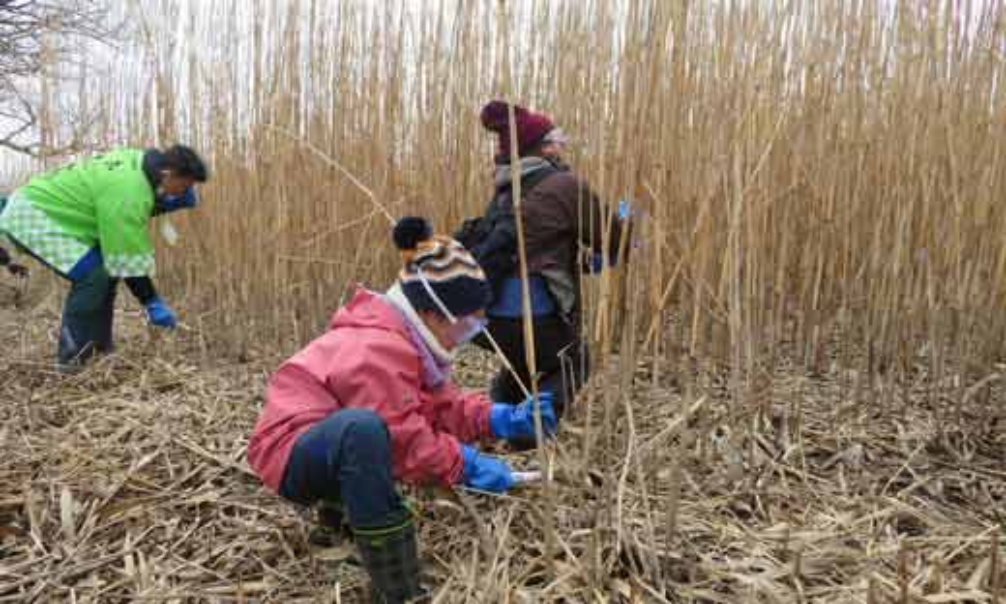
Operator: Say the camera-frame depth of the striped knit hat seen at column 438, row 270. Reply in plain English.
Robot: From the viewpoint of this photo, the striped knit hat seen at column 438, row 270 is 2.38m away.
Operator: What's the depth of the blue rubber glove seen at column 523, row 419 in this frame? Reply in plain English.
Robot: Relative to the camera, the blue rubber glove seen at column 523, row 419 sits at a depth of 2.47m.
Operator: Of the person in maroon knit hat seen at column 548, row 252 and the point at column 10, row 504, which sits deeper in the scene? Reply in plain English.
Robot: Seen from the camera, of the person in maroon knit hat seen at column 548, row 252 and the point at column 10, row 504 the further one is the person in maroon knit hat seen at column 548, row 252.
